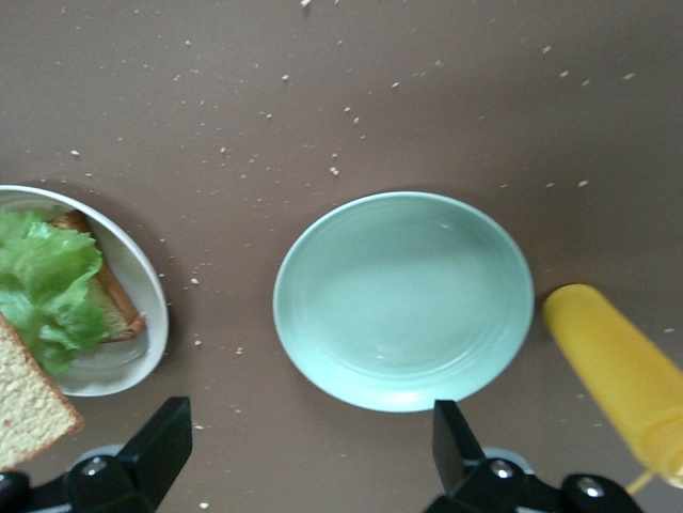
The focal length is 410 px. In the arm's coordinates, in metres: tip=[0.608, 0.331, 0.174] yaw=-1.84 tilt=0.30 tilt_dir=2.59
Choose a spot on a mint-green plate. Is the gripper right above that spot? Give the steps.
Mint-green plate: pixel (403, 294)
Spot straight below the gripper: (346, 248)
Gap right in the picture ≈ 0.047 m
Gap up in the picture ≈ -0.041 m
Picture right, in the arm's axes = (cos(yaw), sin(yaw)) = (cos(-1.84), sin(-1.84)) = (-0.266, -0.964)
Picture up, in the arm's axes = (-sin(yaw), cos(yaw)) = (0.964, -0.266)
Move = gap right × picture right + gap up × picture up = 0.047 × (-0.266, -0.964) + (-0.041) × (0.964, -0.266) = (-0.052, -0.034) m
Goal = tip + move = (0.608, 0.331) + (-0.052, -0.034) = (0.556, 0.297) m
Distance to move = √((-0.052)² + (-0.034)²) = 0.062 m
Lined up (within 0.02 m)? 0.062 ≥ 0.02, so no
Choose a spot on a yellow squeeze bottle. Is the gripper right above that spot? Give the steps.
Yellow squeeze bottle: pixel (626, 374)
Spot straight below the gripper: (346, 248)
Gap right in the picture ≈ 0.173 m
Gap up in the picture ≈ -0.040 m
Picture right, in the arm's axes = (cos(yaw), sin(yaw)) = (cos(-1.84), sin(-1.84)) = (-0.266, -0.964)
Picture up, in the arm's axes = (-sin(yaw), cos(yaw)) = (0.964, -0.266)
Move = gap right × picture right + gap up × picture up = 0.173 × (-0.266, -0.964) + (-0.040) × (0.964, -0.266) = (-0.085, -0.156) m
Goal = tip + move = (0.608, 0.331) + (-0.085, -0.156) = (0.523, 0.175) m
Distance to move = √((-0.085)² + (-0.156)²) = 0.178 m
Lined up (within 0.02 m)? 0.178 ≥ 0.02, so no
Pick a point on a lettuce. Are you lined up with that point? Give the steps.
Lettuce: pixel (48, 262)
Spot straight below the gripper: (346, 248)
Gap right in the picture ≈ -0.223 m
Gap up in the picture ≈ -0.003 m
Picture right, in the arm's axes = (cos(yaw), sin(yaw)) = (cos(-1.84), sin(-1.84)) = (-0.266, -0.964)
Picture up, in the arm's axes = (-sin(yaw), cos(yaw)) = (0.964, -0.266)
Move = gap right × picture right + gap up × picture up = -0.223 × (-0.266, -0.964) + (-0.003) × (0.964, -0.266) = (0.056, 0.216) m
Goal = tip + move = (0.608, 0.331) + (0.056, 0.216) = (0.664, 0.547) m
Distance to move = √(0.056² + 0.216²) = 0.223 m
Lined up (within 0.02 m)? 0.223 ≥ 0.02, so no
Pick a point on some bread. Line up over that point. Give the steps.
Bread: pixel (38, 416)
Spot straight below the gripper: (346, 248)
Gap right in the picture ≈ -0.197 m
Gap up in the picture ≈ -0.080 m
Picture right, in the arm's axes = (cos(yaw), sin(yaw)) = (cos(-1.84), sin(-1.84)) = (-0.266, -0.964)
Picture up, in the arm's axes = (-sin(yaw), cos(yaw)) = (0.964, -0.266)
Move = gap right × picture right + gap up × picture up = -0.197 × (-0.266, -0.964) + (-0.080) × (0.964, -0.266) = (-0.025, 0.211) m
Goal = tip + move = (0.608, 0.331) + (-0.025, 0.211) = (0.583, 0.542) m
Distance to move = √((-0.025)² + 0.211²) = 0.212 m
Already lined up (within 0.02 m)? 0.212 ≥ 0.02, so no
